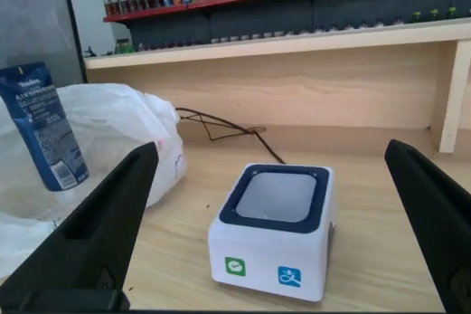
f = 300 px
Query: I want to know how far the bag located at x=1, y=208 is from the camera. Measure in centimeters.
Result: Roughly 40.7 cm
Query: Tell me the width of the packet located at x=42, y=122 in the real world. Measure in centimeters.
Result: Roughly 6.5 cm
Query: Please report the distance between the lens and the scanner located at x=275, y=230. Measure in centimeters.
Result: Roughly 23.3 cm
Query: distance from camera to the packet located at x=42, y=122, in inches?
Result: Roughly 14.7 in
